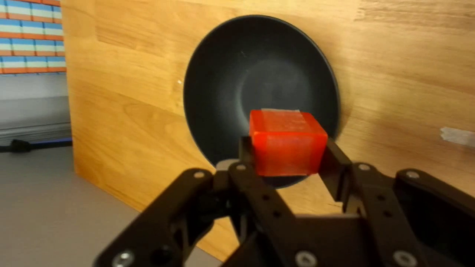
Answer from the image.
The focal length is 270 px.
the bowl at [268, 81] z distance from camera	30.9 cm
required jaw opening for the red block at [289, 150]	4.2 cm
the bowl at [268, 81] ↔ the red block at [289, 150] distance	17.1 cm
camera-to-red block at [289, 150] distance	15.3 cm
